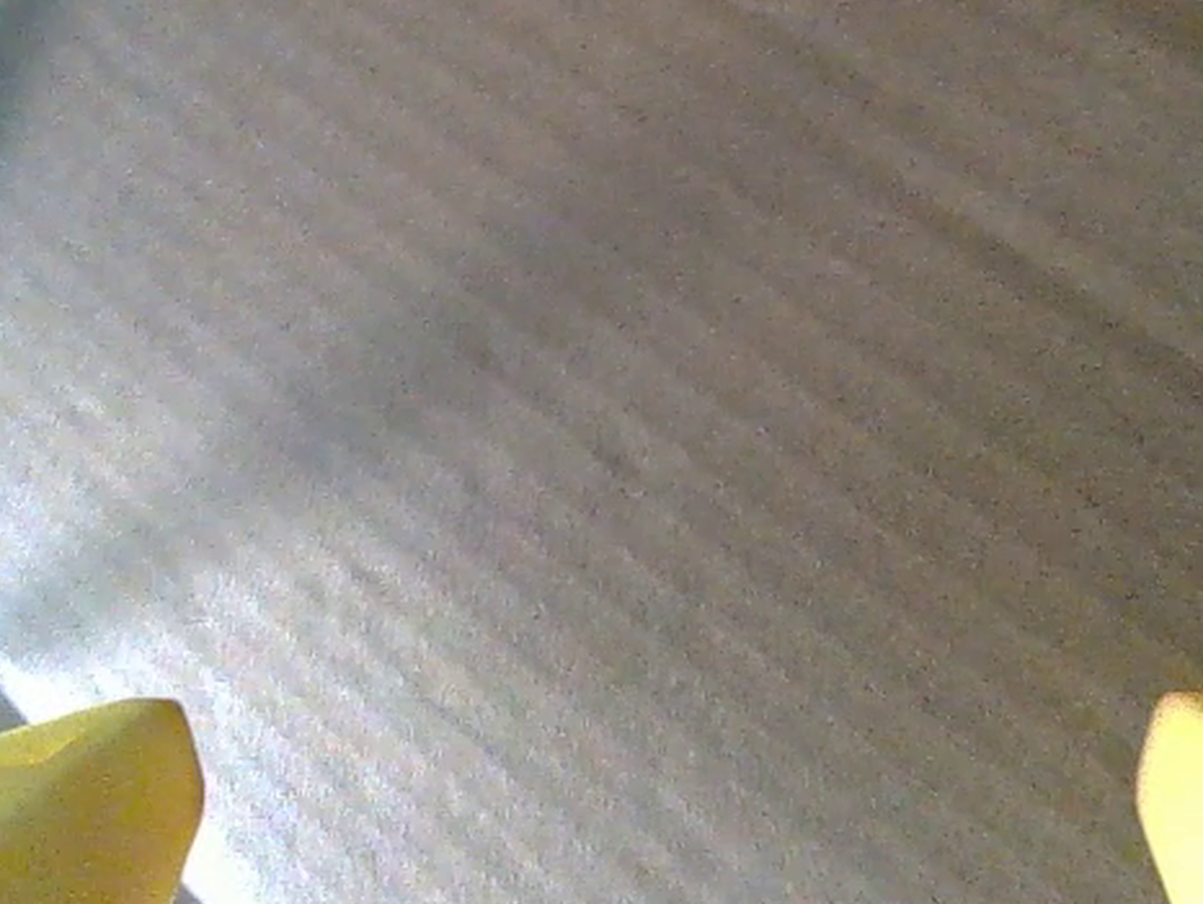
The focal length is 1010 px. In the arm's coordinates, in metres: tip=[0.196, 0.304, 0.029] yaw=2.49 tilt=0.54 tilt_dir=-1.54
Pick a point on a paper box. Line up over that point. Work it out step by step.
Paper box: pixel (675, 393)
Where the gripper would land: (731, 678)
Error right in the picture ≈ -0.006 m
Error up in the picture ≈ 0.032 m
Picture right, in the arm's axes = (cos(yaw), sin(yaw)) = (cos(2.49), sin(2.49)) = (-0.795, 0.606)
Picture up, in the arm's axes = (-sin(yaw), cos(yaw)) = (-0.606, -0.795)
Move = error right × picture right + error up × picture up = -0.006 × (-0.795, 0.606) + 0.032 × (-0.606, -0.795) = (-0.015, -0.029) m
Target = tip + move = (0.196, 0.304) + (-0.015, -0.029) = (0.181, 0.275) m
Length of the move = √((-0.015)² + (-0.029)²) = 0.033 m
Lined up already (within 0.02 m)? 0.033 ≥ 0.02, so no
